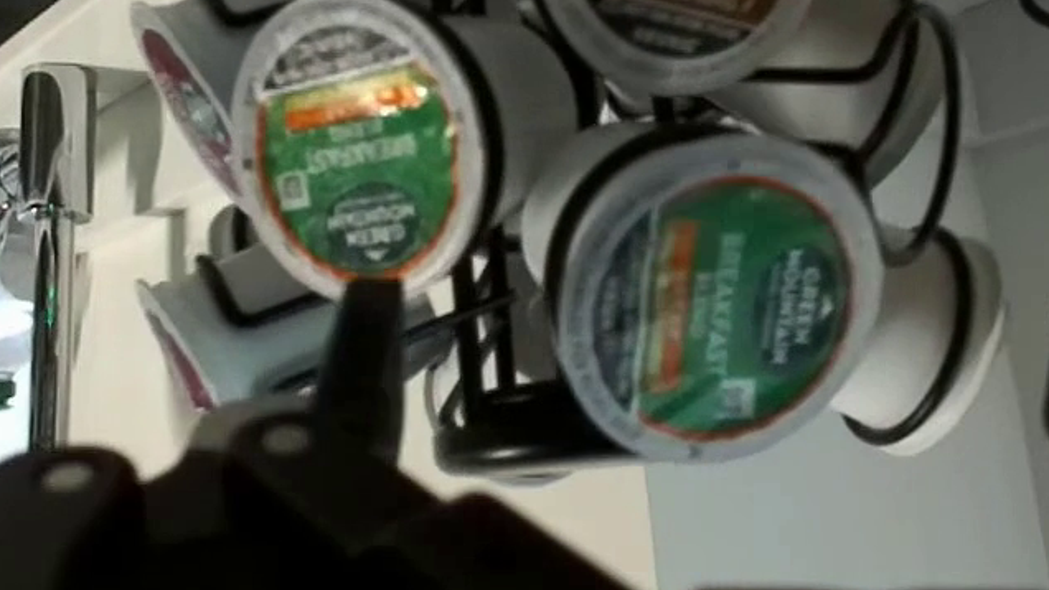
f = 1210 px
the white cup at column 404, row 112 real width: 2.1 inches
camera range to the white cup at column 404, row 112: 7.4 inches
